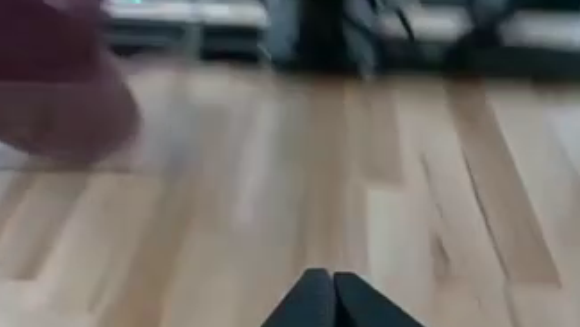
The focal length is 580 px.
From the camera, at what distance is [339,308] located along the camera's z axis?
0.288ft

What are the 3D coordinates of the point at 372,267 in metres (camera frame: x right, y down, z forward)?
(0.058, 0.073, 0.402)

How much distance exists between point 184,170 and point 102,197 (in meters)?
0.070

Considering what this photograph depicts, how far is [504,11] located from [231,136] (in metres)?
0.319

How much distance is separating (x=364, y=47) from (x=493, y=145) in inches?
7.09

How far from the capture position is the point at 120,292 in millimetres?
376

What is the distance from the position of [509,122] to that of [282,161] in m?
0.235

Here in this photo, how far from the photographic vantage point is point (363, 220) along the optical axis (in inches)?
17.41

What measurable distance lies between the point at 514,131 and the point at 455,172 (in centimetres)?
10.2

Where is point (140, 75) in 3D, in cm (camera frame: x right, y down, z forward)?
(-16.0, -9.2, 62.3)

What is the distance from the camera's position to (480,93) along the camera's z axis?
2.028ft

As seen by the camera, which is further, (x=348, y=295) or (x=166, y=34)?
(x=166, y=34)

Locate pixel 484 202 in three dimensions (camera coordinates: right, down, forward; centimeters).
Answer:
(15.7, 3.2, 46.5)

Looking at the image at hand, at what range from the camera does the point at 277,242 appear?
420 mm

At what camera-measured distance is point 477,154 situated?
0.521m

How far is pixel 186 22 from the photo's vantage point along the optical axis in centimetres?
70.2

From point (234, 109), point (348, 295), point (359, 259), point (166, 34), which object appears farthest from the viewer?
point (166, 34)

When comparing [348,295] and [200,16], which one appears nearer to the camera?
[348,295]

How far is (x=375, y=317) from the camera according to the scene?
0.084m

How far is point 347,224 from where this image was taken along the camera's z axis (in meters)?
0.439

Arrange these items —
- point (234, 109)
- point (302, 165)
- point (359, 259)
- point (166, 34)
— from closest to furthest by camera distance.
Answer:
1. point (359, 259)
2. point (302, 165)
3. point (234, 109)
4. point (166, 34)

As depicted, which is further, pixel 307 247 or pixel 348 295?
pixel 307 247

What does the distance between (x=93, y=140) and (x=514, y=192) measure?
0.348 m
